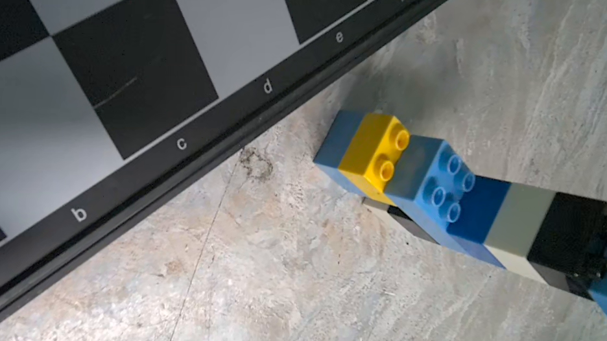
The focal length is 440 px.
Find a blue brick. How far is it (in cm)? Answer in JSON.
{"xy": [427, 187], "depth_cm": 20.9}
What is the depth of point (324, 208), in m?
0.248
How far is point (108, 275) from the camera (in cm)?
18.9
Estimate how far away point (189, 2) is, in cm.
14.3
